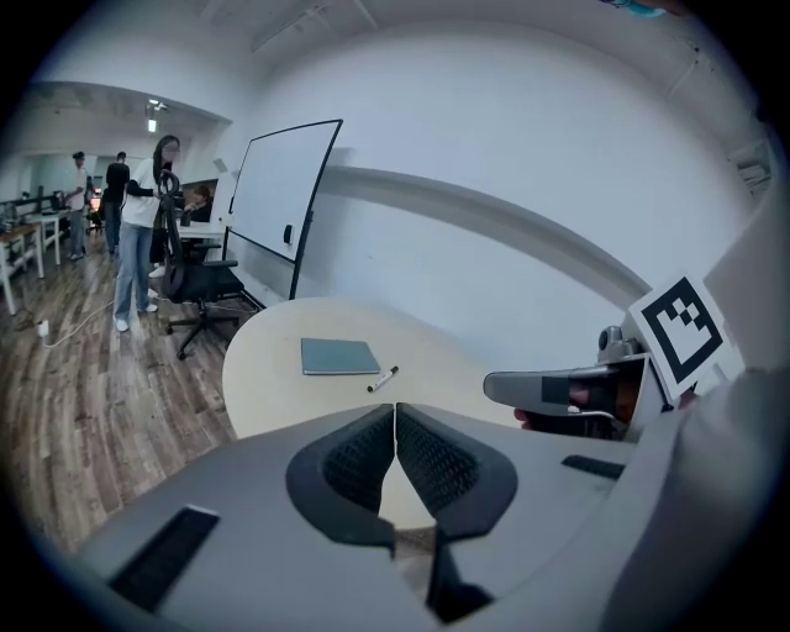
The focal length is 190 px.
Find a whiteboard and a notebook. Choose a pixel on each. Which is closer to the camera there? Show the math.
Whiteboard: pixel (284, 163), depth ≈ 98.9 cm
Notebook: pixel (322, 356), depth ≈ 52.9 cm
Comparison: 52.9 < 98.9
Answer: notebook
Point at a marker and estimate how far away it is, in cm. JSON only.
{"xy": [385, 378], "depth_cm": 52.9}
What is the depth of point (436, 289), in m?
1.10
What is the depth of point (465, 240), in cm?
98.9
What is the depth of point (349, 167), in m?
1.02
